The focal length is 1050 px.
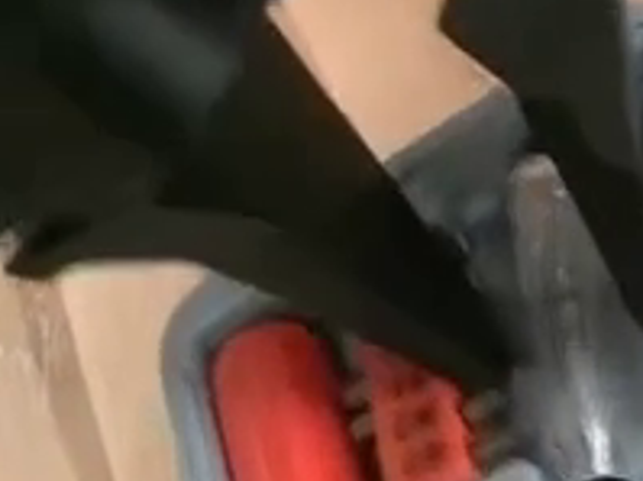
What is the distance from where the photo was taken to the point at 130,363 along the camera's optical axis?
0.26 metres

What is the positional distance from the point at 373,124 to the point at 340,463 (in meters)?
0.09

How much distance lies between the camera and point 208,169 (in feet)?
0.52

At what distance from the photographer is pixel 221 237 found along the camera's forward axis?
15.9 centimetres

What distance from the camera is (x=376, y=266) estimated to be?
173 mm

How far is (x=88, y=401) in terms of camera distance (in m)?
0.27

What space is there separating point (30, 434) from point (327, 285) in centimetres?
13.2

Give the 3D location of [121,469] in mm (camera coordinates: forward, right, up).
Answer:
(250, -44, -53)

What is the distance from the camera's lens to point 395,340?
177 millimetres

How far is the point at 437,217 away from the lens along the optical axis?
0.645ft

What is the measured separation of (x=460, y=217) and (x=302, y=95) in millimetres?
37

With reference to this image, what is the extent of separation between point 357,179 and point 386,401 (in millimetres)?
42

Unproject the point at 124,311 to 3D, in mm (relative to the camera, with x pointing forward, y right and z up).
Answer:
(270, -46, -18)

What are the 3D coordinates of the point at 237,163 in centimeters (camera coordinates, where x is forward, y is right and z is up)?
(16.4, -1.1, 1.1)

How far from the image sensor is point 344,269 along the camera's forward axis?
0.17 m

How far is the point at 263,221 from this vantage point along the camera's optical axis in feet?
0.53

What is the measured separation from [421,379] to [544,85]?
2.65 inches
